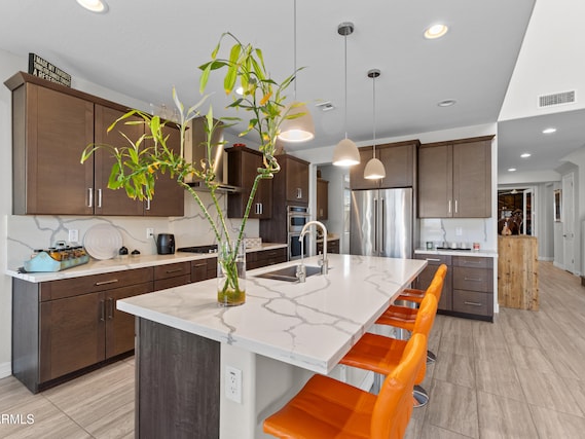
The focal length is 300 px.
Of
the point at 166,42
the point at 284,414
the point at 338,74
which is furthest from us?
the point at 338,74

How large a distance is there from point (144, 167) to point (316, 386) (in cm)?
111

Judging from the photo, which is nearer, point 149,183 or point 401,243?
point 149,183

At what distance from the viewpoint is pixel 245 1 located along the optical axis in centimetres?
193

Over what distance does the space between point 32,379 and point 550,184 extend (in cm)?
1144

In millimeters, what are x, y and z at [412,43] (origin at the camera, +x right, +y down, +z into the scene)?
(936, -1369, 2376)

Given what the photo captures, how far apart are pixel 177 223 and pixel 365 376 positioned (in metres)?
2.81

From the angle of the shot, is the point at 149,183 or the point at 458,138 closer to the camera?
the point at 149,183

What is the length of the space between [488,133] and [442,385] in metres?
3.52

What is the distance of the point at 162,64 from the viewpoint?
2.70 metres

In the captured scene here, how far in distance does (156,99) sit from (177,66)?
2.94ft

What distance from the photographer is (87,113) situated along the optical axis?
8.82 feet

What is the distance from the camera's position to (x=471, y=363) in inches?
108

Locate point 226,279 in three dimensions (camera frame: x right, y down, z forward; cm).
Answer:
(-30, 27, 138)

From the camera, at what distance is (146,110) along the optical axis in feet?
11.8

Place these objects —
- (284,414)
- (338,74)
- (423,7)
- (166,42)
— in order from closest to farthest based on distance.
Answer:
1. (284,414)
2. (423,7)
3. (166,42)
4. (338,74)

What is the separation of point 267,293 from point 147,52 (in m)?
2.27

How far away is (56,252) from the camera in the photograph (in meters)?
2.43

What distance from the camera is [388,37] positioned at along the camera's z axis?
2298 mm

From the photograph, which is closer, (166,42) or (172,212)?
(166,42)

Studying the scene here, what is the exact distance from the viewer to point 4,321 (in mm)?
2479

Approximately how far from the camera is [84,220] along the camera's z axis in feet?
9.68

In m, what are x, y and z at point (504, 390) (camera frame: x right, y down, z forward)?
(1.60, 1.29, 2.31)
